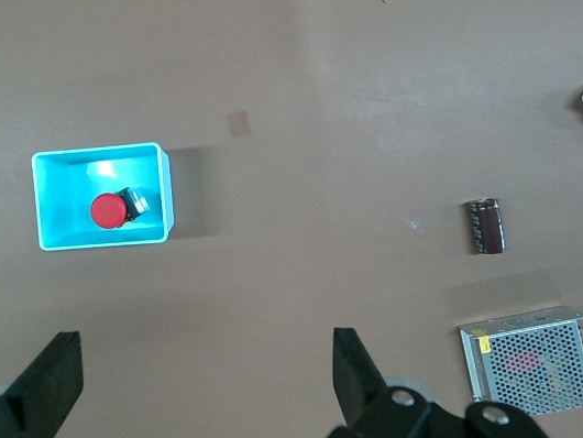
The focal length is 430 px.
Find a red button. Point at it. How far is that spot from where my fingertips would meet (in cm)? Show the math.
Where the fingertips would meet: at (209, 339), depth ≈ 16.4 cm
Red button: at (107, 209), depth ≈ 45.0 cm
Forward = object depth - fingertip depth = 45.0 - 16.4 = 28.6 cm
Right of the fingertips ≈ -12.6 cm
Down from the fingertips ≈ -3.0 cm
Straight-line distance = sqrt(forward^2 + right^2 + down^2) = sqrt(28.6^2 + (-12.6)^2 + (-3.0)^2) = 31.4 cm
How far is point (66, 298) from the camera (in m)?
0.54
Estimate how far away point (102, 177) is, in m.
0.53
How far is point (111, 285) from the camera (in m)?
0.53
